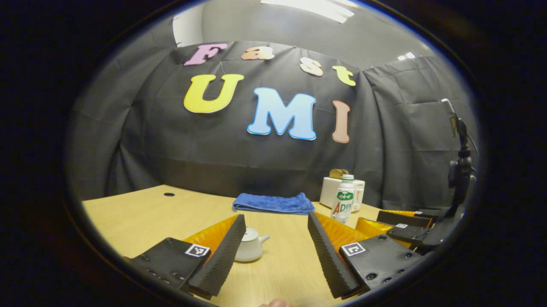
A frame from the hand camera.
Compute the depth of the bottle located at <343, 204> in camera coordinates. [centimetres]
Around 36 cm.
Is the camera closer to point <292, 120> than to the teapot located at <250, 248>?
No.
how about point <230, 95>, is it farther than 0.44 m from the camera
Yes.
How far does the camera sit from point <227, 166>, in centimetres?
Maybe 68 cm.
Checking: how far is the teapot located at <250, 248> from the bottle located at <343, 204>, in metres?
Looks like 0.30 m.
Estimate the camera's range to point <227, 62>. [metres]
Approximately 0.76 m.
